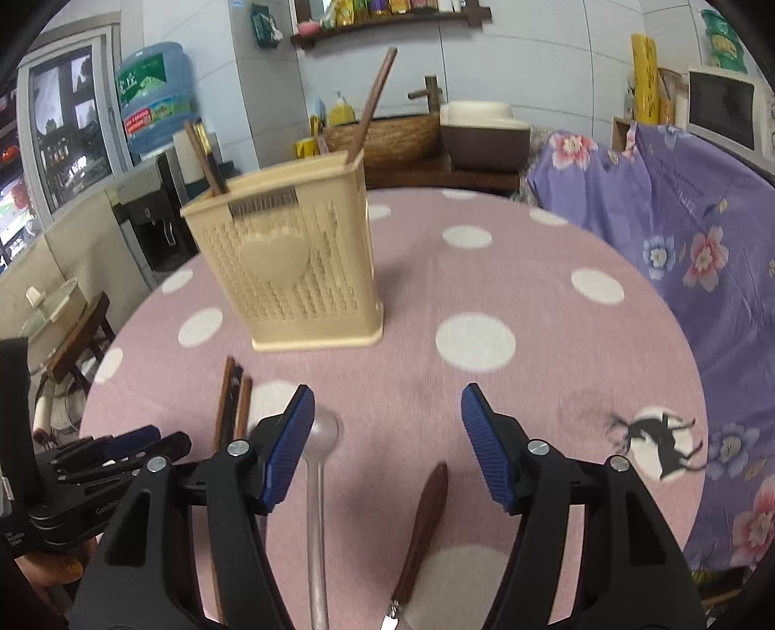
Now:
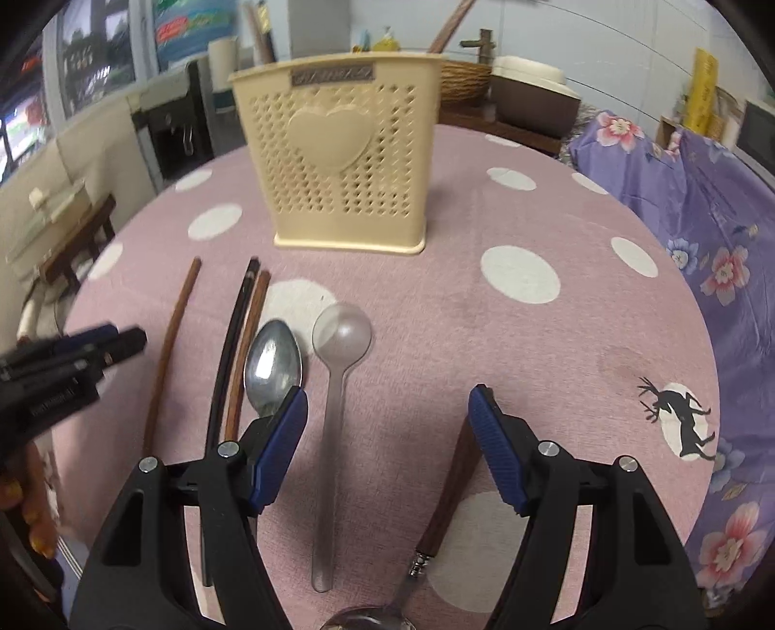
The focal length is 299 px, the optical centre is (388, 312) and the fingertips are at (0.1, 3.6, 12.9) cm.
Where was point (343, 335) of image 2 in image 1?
[316, 431]
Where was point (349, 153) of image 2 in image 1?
[294, 268]
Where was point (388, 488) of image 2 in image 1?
[364, 551]
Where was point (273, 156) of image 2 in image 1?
[233, 278]
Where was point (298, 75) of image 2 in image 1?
[235, 208]
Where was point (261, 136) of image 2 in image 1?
[219, 263]
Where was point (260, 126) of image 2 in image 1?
[216, 254]
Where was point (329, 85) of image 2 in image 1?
[263, 213]
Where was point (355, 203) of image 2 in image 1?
[311, 308]
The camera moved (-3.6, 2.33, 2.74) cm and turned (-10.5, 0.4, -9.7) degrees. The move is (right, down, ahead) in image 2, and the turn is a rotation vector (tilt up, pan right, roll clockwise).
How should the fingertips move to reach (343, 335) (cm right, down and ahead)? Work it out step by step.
Same point in image 1: (316, 431)
Lens distortion: too large to triangulate
Estimated depth ~ 18.2 cm
Right of the camera = (x - centre x) * depth / focal length = (343 - 388) * 18.2 / 299 = -2.7 cm
Down from the camera = (y - centre y) * depth / focal length = (335 - 312) * 18.2 / 299 = 1.4 cm
Offset = (right, down, depth) - fingertips = (-2.7, 1.4, 18.2) - (0.1, 3.6, 12.9) = (-2.8, -2.2, 5.3) cm
Would the fingertips close on that exact spot? no
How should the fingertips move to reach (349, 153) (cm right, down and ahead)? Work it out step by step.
Same point in image 1: (294, 268)
Lens distortion: significant, but it mostly cancels in the depth
Without the rotation = (294, 268) rotated by (10.5, -0.4, 9.7) degrees = (301, 193)
Shift in x = 301 - 349 = -48 px
Pixels from centre = 301 - 388 = -87 px
Depth = (focal length * move right - pixels from centre * move ahead) / shift = (299 * (-3.6) - (-87) * 2.74) / (-48) = (-1076.4 - (-238.38)) / (-48) = -838.02 / (-48) = 17.5 cm
Right of the camera ~ -2.5 cm
Down from the camera ~ -10.5 cm
Offset = (right, down, depth) - fingertips = (-2.5, -10.5, 17.5) - (0.1, 3.6, 12.9) = (-2.6, -14.1, 4.6) cm
Would the fingertips close on that exact spot? no
